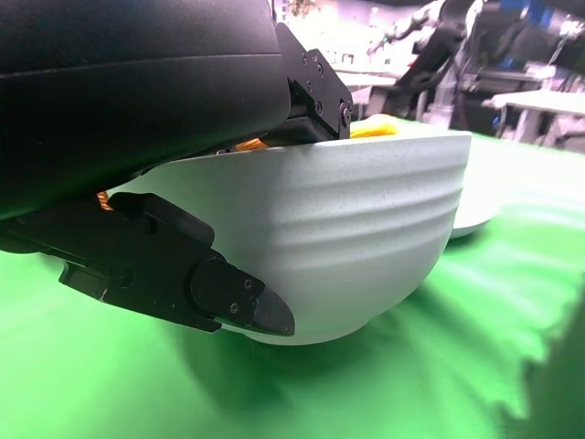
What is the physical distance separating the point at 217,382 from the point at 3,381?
0.369 ft

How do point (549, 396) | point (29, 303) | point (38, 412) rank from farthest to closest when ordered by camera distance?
point (29, 303) → point (549, 396) → point (38, 412)

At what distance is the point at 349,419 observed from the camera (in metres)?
0.18

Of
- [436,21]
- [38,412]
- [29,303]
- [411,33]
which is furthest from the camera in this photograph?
[411,33]

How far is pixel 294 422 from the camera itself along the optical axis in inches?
7.03

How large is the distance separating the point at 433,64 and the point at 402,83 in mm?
219

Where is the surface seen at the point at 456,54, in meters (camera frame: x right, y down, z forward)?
(0.905, -0.948, 2.031)

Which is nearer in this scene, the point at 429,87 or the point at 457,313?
the point at 457,313

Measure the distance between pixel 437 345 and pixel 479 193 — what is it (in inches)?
10.71

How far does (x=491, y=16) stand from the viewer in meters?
3.18

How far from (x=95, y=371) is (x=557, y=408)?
0.839 feet

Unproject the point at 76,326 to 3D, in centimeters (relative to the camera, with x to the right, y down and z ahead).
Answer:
(-14.2, 6.8, 22.6)

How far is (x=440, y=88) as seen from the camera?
2.69 m

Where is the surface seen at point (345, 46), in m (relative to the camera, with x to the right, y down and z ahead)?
(0.774, -2.907, 5.959)

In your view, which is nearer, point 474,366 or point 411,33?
point 474,366

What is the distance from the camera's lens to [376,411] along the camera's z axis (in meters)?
0.19

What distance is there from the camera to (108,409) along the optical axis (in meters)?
0.18

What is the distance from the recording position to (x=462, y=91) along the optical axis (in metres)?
3.02

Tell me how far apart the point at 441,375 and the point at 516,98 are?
194.2 centimetres

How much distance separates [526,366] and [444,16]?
82.44 inches

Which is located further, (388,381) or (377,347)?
(377,347)

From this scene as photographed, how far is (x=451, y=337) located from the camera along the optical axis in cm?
23.7

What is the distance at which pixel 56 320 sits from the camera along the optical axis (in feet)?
0.75
